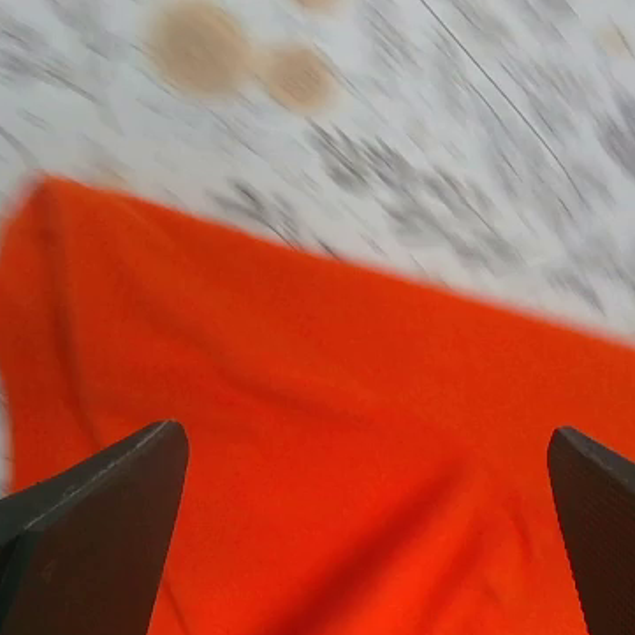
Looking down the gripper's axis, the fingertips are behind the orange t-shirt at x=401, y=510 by 0.055 m.
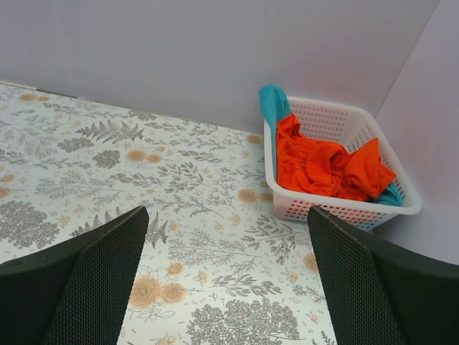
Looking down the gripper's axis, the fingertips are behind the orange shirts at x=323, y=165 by 0.286 m.
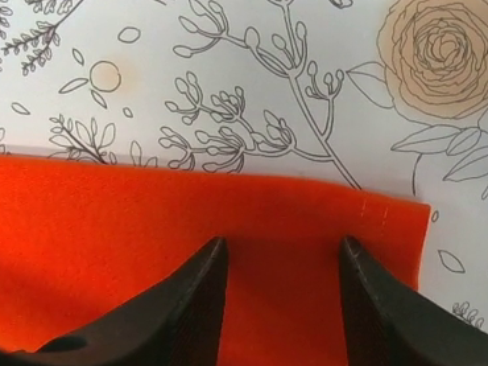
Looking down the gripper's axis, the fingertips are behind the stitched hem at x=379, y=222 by 0.006 m.
